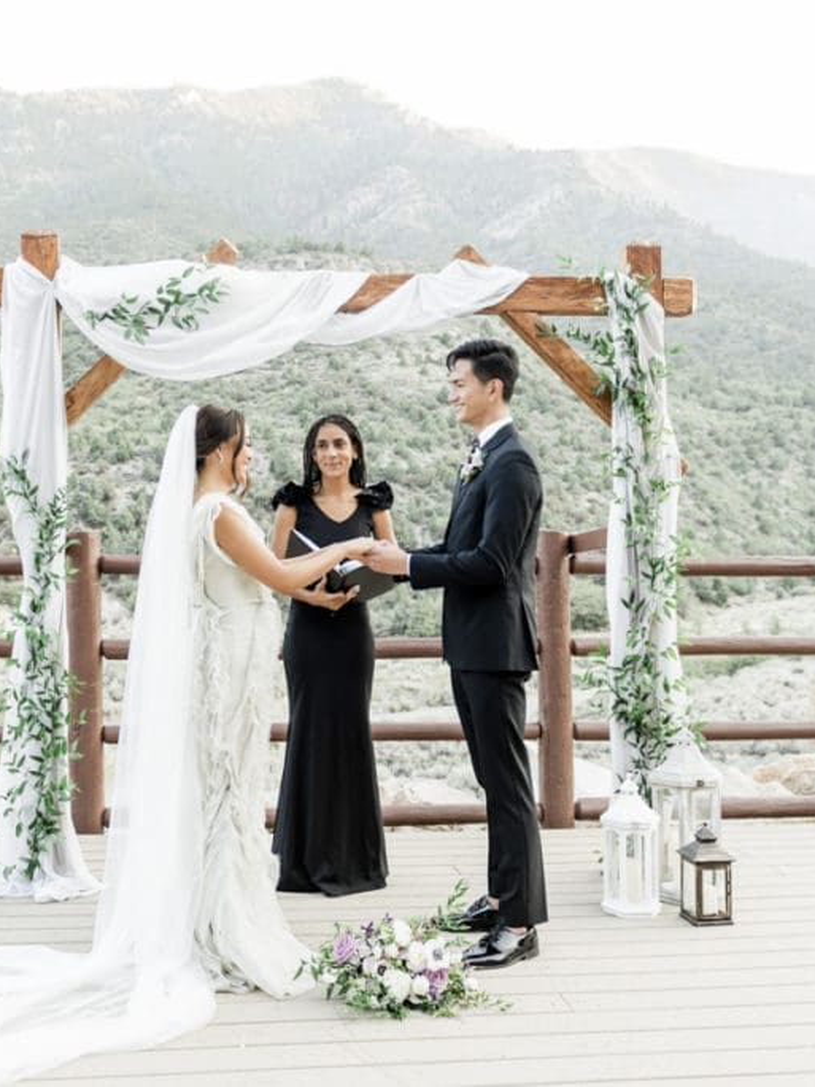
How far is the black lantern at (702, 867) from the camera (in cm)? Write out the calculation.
Edge pixels: (705, 822), (707, 925)
Actual size ≈ 34.6 cm
Apparent size = √((707 − 705)² + (925 − 822)²) = 103 px
Focal length ≈ 1250 px
Distance = focal length × actual size / apparent size = 1250 × 34.6 / 103 = 419.9 cm
